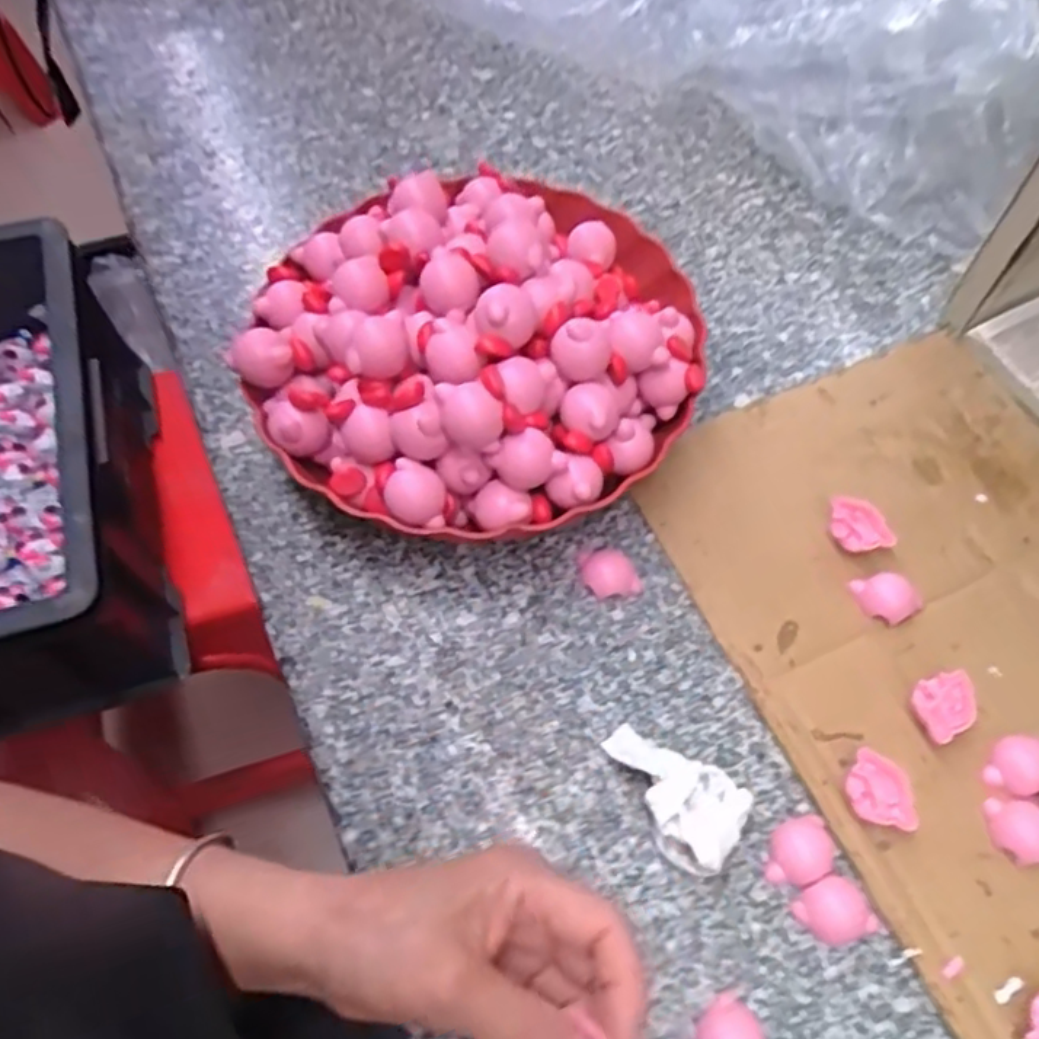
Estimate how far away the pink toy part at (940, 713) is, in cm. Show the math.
Opposite edges: (922, 679), (950, 744)
Real size ≈ 3.4 cm
Apparent size = √((950 - 922)² + (744 - 679)²) = 71 px
Focal length ≈ 810 px
Distance from the camera = focal length · real size / apparent size = 810 · 3.4 / 71 = 38.8 cm
